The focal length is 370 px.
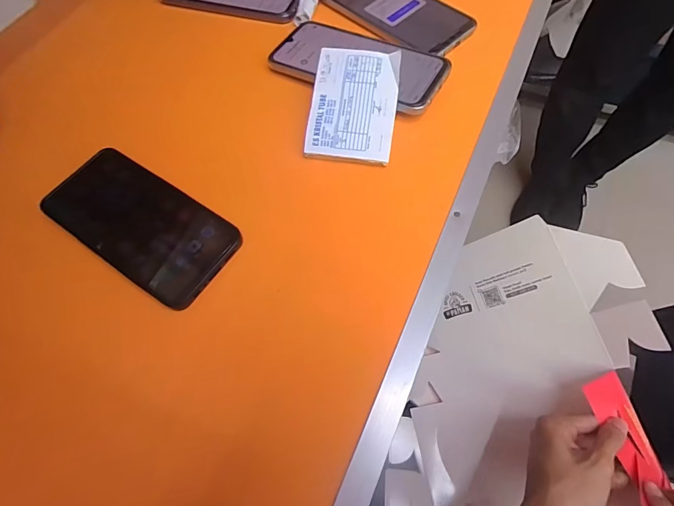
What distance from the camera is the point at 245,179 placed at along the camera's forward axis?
1.096 feet

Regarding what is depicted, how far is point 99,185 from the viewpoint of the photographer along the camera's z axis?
0.308 m

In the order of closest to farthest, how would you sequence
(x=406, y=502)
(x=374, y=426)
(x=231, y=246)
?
(x=374, y=426) → (x=231, y=246) → (x=406, y=502)

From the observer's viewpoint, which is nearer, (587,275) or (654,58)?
(587,275)

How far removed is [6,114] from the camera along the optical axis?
40.5 centimetres

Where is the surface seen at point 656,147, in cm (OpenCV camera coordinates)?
(124.9, -41.0, 145.8)

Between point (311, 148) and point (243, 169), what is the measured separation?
0.217 ft

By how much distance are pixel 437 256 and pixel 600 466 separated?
0.758ft

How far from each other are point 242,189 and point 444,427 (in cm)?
37.0

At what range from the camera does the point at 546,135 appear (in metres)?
1.119

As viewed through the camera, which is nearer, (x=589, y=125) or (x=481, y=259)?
(x=481, y=259)

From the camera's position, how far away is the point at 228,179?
328 mm

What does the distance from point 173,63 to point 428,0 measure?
28.0cm

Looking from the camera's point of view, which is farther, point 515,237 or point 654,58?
point 654,58

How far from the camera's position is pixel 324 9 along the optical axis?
1.355ft

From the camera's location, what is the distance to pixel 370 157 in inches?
12.62

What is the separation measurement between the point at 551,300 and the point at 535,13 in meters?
0.316

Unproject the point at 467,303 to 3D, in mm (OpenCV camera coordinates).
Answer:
(171, 66, 488)

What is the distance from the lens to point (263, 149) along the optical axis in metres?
0.359

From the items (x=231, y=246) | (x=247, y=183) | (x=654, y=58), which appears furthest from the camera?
(x=654, y=58)

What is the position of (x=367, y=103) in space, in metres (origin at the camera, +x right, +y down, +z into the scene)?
(0.027, -0.133, 0.332)

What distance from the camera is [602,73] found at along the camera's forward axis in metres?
0.970

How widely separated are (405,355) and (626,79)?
113.9 centimetres
